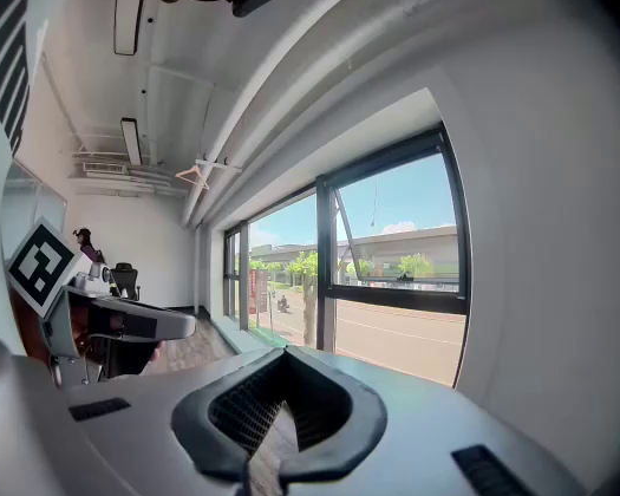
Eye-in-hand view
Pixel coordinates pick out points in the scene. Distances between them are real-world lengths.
[request] Give an estimate of the distance between the spot at (x=374, y=220) and the spot at (x=245, y=228).
[reply] 1.98 meters.
[request] Which of the spot at (x=267, y=241) and the spot at (x=346, y=350) is at the front, depth-wise?
[reply] The spot at (x=346, y=350).
[request] which one is more distant the spot at (x=374, y=220) or the spot at (x=245, y=228)
[reply] The spot at (x=245, y=228).
